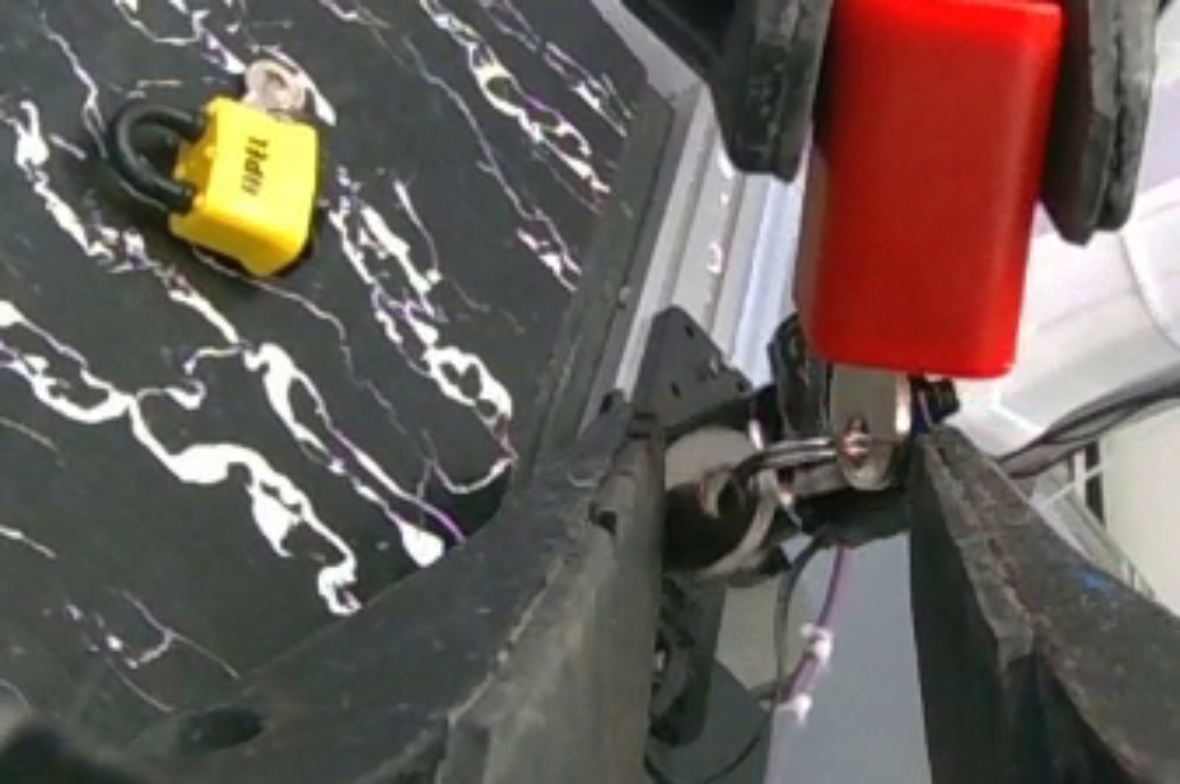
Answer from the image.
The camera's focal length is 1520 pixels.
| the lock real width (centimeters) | 6.3 |
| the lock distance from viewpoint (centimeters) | 47.1 |
